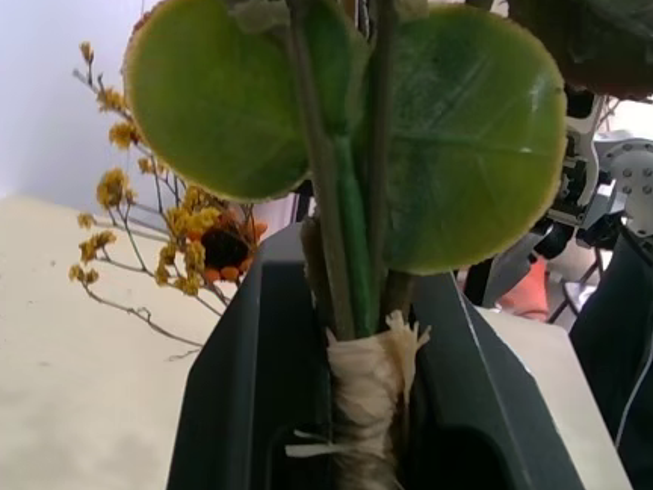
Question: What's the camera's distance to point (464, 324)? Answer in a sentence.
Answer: From the viewpoint of this photo, point (464, 324) is 0.070 metres away.

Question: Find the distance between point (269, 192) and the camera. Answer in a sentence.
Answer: Point (269, 192) sits 0.070 metres from the camera.

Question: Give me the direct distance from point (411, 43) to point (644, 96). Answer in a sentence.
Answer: From point (411, 43) to point (644, 96) it is 0.050 metres.

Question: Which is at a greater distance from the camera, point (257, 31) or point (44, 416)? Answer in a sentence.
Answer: Between point (44, 416) and point (257, 31), the one that lies farther from the camera is point (44, 416).

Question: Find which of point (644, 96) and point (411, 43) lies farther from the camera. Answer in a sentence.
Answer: Between point (411, 43) and point (644, 96), the one that lies farther from the camera is point (644, 96).

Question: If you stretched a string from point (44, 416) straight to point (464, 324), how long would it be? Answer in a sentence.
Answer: From point (44, 416) to point (464, 324) it is 0.409 metres.

